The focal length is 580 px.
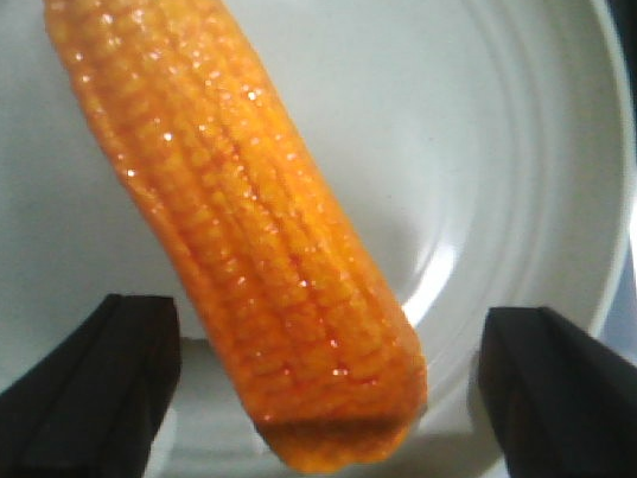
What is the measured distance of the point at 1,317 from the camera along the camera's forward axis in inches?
5.91

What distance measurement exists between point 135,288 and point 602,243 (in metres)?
0.119

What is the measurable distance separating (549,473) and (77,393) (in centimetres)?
6.5

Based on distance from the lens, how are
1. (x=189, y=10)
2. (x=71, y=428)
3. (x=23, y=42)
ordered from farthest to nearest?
(x=23, y=42) > (x=189, y=10) > (x=71, y=428)

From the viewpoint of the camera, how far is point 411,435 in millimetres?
159

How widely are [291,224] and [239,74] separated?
0.033 meters

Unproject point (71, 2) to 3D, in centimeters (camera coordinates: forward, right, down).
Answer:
(11.5, -4.9, -4.7)

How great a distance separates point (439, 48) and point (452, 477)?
111mm

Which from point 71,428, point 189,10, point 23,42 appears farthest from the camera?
point 23,42

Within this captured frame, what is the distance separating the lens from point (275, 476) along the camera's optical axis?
0.157 metres

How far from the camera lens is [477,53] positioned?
0.155m

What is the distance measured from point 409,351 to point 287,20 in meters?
0.090

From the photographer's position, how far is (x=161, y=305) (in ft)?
0.345

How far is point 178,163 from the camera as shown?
0.116 m

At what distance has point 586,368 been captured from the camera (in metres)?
0.087

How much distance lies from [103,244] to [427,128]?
3.56 inches

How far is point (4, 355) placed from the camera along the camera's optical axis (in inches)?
5.91

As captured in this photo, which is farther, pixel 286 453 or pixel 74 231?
pixel 74 231

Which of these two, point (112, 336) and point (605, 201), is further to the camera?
point (605, 201)

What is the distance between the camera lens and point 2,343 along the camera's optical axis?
0.492 feet

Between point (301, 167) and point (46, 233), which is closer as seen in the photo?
point (301, 167)

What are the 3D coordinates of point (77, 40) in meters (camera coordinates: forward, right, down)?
(0.116, -0.048, -0.039)

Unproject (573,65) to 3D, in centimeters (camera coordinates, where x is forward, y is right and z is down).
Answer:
(14.5, 6.5, -4.4)
